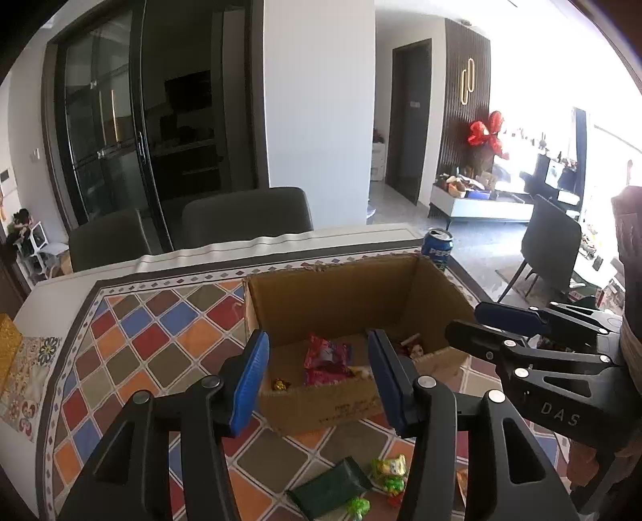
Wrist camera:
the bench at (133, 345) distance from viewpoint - 35.1cm
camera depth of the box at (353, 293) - 32.1cm
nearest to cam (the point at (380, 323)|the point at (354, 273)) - the point at (354, 273)
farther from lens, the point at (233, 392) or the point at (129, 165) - the point at (129, 165)
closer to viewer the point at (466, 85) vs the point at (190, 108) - the point at (466, 85)
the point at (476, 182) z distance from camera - 200.0cm
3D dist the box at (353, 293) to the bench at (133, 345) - 40.8cm
